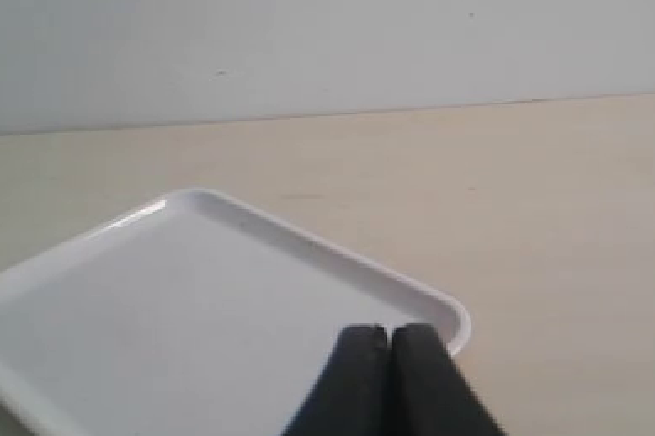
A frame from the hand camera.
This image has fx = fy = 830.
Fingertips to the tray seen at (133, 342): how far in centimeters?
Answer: 36.6 cm
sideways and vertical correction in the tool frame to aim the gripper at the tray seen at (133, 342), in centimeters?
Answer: left: 13.3 cm, down: 17.9 cm
